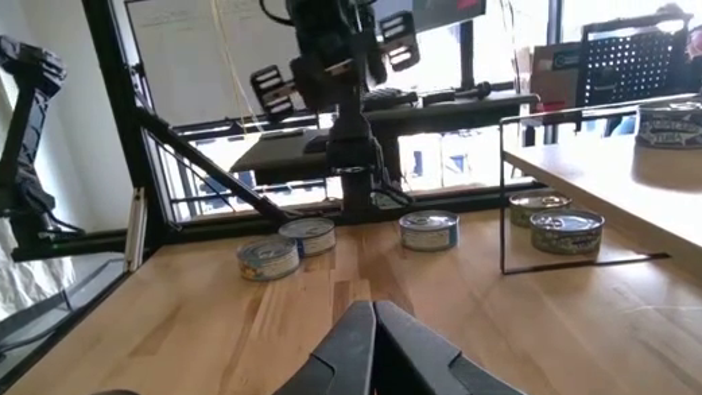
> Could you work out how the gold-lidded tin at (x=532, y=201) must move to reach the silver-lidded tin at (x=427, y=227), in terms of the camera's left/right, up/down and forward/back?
left by 16.8 cm / down by 4.0 cm / back by 4.7 cm
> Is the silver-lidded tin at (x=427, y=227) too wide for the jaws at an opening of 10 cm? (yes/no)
no
